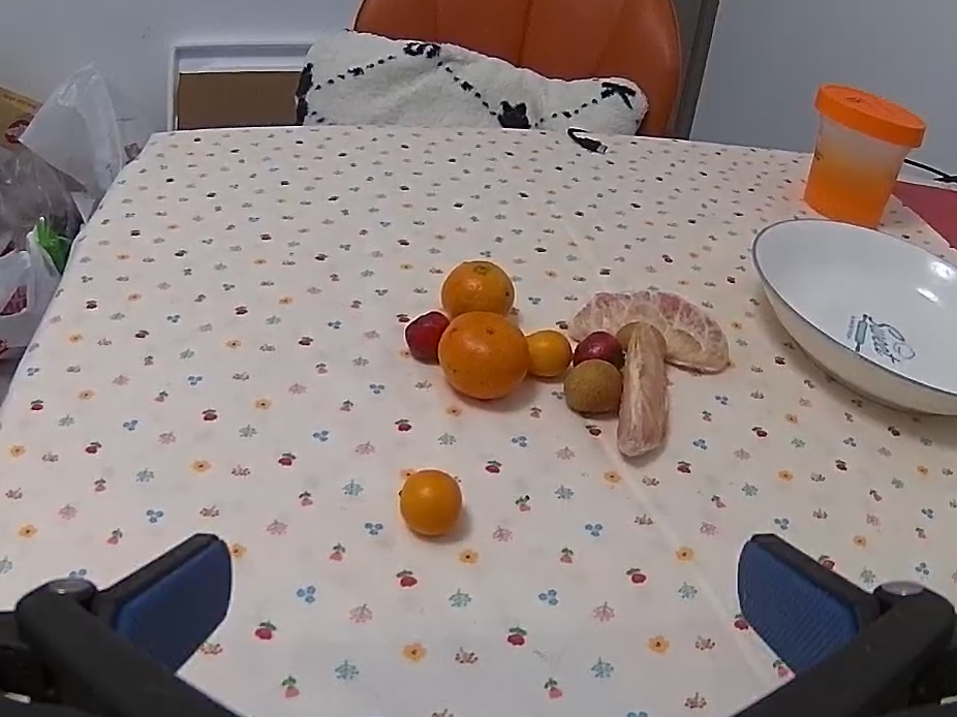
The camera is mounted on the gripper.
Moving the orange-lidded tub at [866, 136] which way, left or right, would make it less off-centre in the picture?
Left

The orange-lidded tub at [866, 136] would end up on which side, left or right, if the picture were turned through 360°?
Right

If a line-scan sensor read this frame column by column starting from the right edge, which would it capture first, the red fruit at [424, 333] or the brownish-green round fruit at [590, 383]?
The brownish-green round fruit

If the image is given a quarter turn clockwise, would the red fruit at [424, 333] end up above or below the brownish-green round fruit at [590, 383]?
Above

